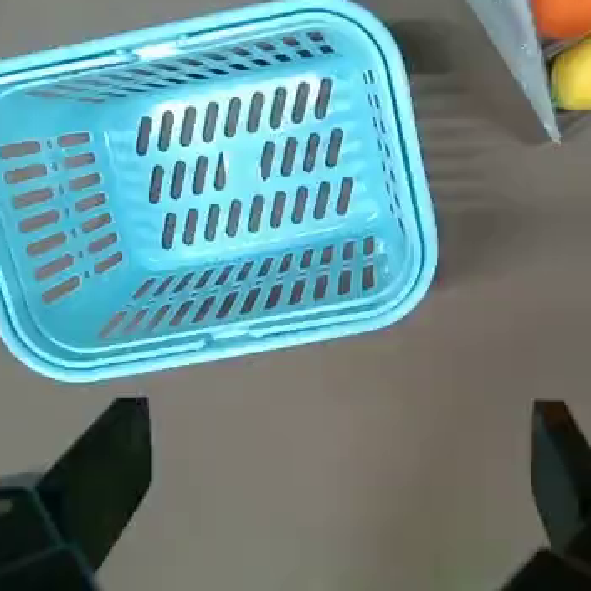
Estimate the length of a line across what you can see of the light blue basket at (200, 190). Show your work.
Actual size ≈ 23.1 cm
Edges: (156, 28), (222, 358)
Size in the image = √((222 - 156)² + (358 - 28)²) = 337 px
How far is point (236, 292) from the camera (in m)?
0.54
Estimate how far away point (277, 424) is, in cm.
66.7
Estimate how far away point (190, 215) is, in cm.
62.8
